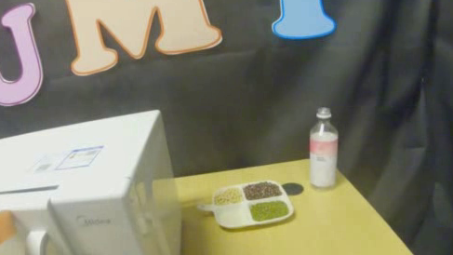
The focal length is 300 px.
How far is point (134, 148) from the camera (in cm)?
33.6
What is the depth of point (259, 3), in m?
0.56
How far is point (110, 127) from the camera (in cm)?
44.2
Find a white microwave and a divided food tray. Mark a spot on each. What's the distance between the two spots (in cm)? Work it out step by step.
White microwave: at (79, 178), depth ≈ 28.0 cm
Divided food tray: at (253, 203), depth ≈ 57.9 cm
Offset in the image plane ≈ 23.9 cm
Depth offset = 57.9 - 28.0 = 29.9 cm
Total distance = √(offset in the image plane² + depth offset²) = √(23.9² + 29.9²) = 38.3 cm
